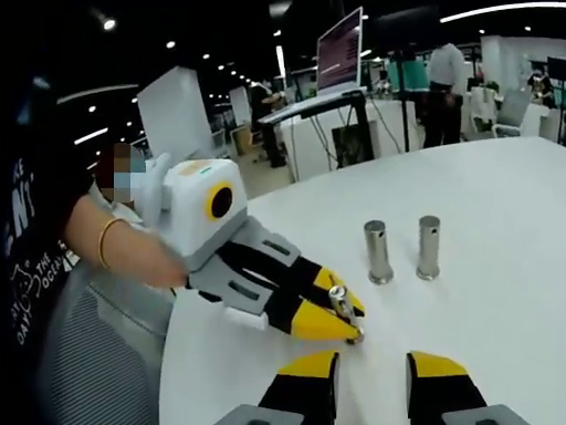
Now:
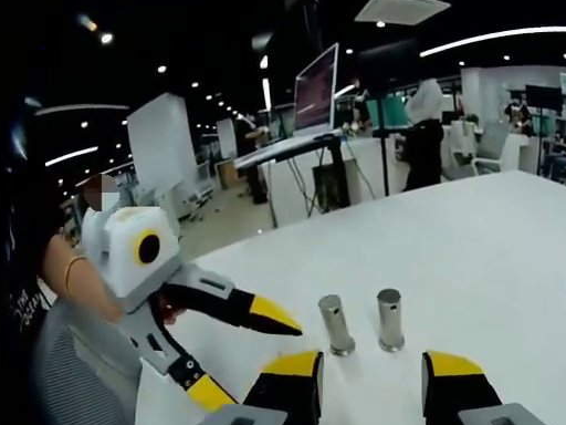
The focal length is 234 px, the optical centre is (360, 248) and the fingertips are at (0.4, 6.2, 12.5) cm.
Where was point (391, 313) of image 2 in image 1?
[431, 238]
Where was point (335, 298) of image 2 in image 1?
[380, 223]
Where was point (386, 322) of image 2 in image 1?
[424, 249]
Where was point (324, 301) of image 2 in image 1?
[369, 225]
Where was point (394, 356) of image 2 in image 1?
[429, 285]
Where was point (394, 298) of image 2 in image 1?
[434, 223]
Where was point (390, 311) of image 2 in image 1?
[430, 236]
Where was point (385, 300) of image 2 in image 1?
[426, 224]
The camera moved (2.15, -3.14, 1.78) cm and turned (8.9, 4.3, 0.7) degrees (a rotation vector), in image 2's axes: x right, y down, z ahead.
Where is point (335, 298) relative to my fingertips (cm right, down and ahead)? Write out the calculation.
Match in image 1: (380, 223)
Lens distortion: small
With the camera's turn undone = (380, 223) rotated by (-8.9, -4.3, -0.7) degrees = (362, 259)
Parallax in y = 259 - 298 = -39 px
Pixels from centre = 259 - 248 = 11 px
Depth = (focal length · move down - pixels from centre · move ahead) / parallax = (234 · (-3.14) - 11 · 1.78) / (-39) = (-734.76 - 19.58) / (-39) = -754.34 / (-39) = 19.3 cm
Right of the camera = (x - centre x) · depth / focal length = (335 - 360) · 19.3 / 234 = -2.1 cm
Down from the camera = (y - centre y) · depth / focal length = (298 - 248) · 19.3 / 234 = 4.1 cm
From the fingertips = (right, down, depth) - fingertips = (-2.1, 4.1, 19.3) - (0.4, 6.2, 12.5) = (-2.5, -2.1, 6.8) cm
Between the fingers? no
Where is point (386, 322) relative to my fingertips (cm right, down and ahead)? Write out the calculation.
Match in image 1: (424, 249)
Lens distortion: too large to triangulate
Depth ≈ 19.3 cm
Right of the camera ≈ 2.2 cm
Down from the camera ≈ 6.3 cm
From the fingertips = (right, down, depth) - fingertips = (2.2, 6.3, 19.3) - (0.4, 6.2, 12.5) = (1.8, 0.1, 6.8) cm
Between the fingers? no
